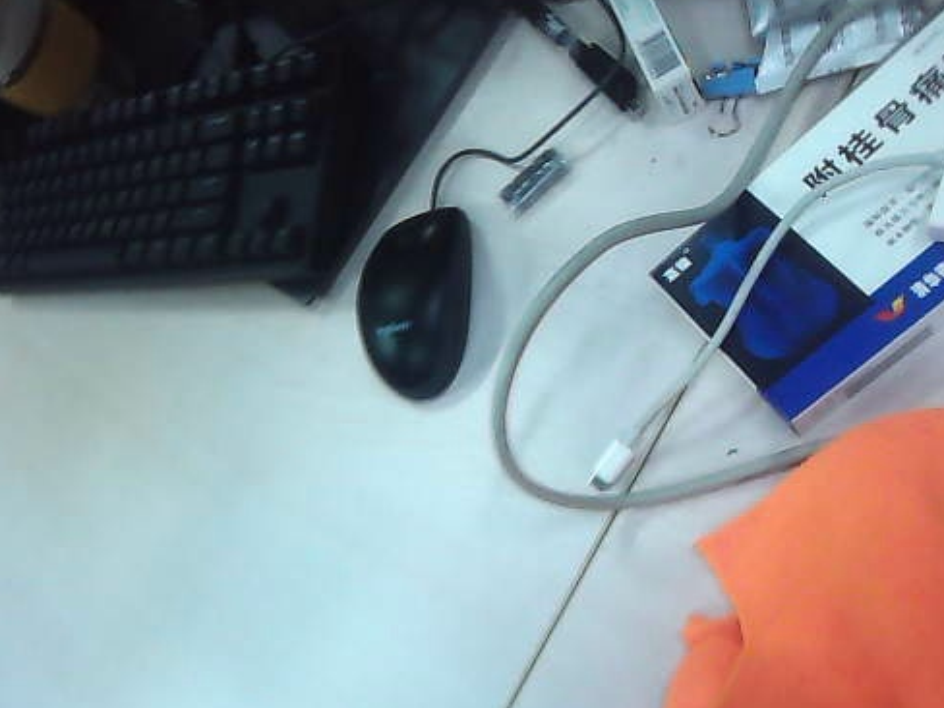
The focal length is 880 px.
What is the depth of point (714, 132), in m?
0.427
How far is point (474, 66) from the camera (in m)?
0.525
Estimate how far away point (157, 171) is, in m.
0.581
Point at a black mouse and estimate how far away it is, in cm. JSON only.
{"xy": [414, 298], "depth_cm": 45.2}
